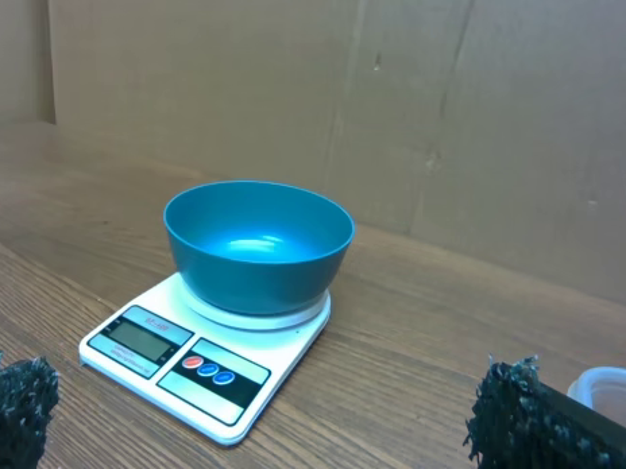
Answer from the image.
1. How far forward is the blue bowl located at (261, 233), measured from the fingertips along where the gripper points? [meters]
The blue bowl located at (261, 233) is 0.348 meters ahead.
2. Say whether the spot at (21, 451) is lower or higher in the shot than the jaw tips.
The spot at (21, 451) is lower in the shot.
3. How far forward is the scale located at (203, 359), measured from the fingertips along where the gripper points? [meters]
The scale located at (203, 359) is 0.191 meters ahead.
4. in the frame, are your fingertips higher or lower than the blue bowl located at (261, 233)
In the frame, the fingertips appear lower than the blue bowl located at (261, 233).
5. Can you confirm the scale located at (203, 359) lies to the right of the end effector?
No.
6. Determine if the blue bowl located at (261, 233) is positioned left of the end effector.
Yes.
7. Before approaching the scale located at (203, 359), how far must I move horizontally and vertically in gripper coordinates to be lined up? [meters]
The alignment correction needed for the scale located at (203, 359) in the end effector's frame is 0.053 meters to the left and 0.163 meters down.
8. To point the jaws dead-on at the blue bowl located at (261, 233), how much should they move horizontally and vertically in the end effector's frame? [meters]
In the gripper's own frame, pointing the fingers straight at the blue bowl located at (261, 233) calls for a shift of 0.012 meters to the left and 0.131 meters down.
